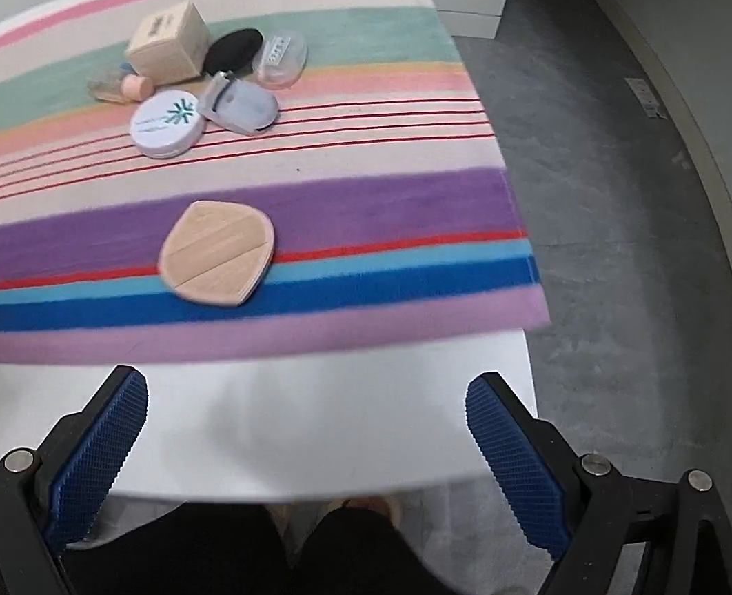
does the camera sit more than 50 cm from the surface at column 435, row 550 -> yep
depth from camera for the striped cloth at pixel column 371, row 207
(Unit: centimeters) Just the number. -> 26.2
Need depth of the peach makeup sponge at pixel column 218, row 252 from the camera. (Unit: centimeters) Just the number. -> 23.0
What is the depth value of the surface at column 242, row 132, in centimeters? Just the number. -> 26.9
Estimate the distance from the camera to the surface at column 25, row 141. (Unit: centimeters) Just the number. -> 26.0
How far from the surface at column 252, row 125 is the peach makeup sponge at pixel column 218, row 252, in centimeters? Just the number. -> 9.9
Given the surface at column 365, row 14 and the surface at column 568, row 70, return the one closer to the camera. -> surface at column 365, row 14
